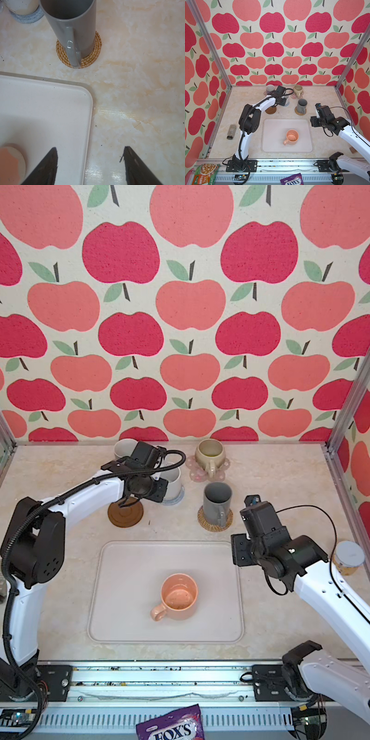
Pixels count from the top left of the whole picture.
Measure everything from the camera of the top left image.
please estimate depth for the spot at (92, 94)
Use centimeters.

24.9 cm

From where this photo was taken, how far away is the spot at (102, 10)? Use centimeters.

27.6 cm

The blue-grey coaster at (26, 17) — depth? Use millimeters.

271 mm

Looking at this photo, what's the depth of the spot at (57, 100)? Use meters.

0.246 m

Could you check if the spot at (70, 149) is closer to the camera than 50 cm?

yes

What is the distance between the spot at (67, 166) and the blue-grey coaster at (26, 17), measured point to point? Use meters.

0.340 m

